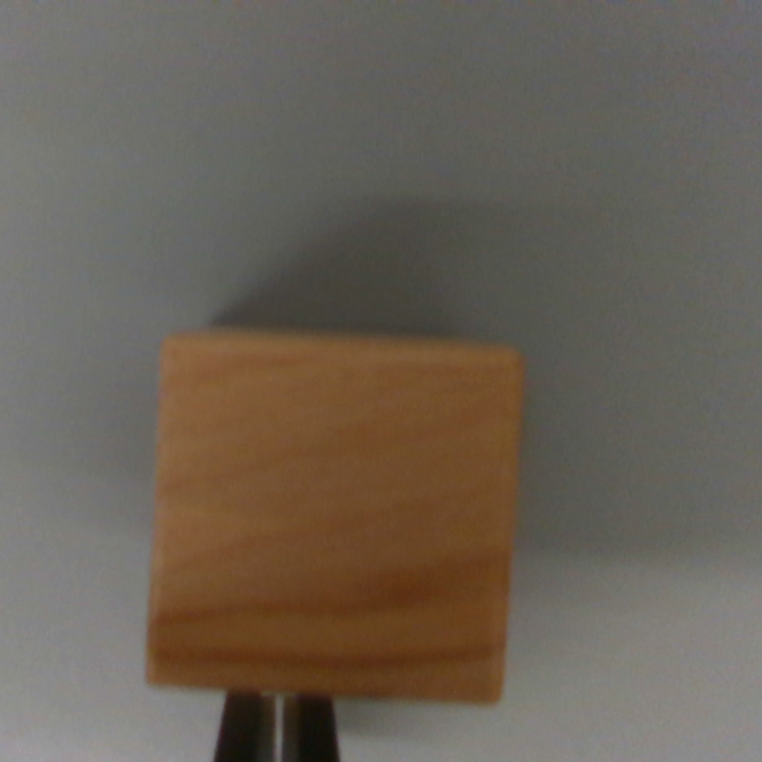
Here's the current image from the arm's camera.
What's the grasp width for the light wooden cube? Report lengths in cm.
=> ~4.3 centimeters
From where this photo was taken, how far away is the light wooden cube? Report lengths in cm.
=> ~11.6 centimeters
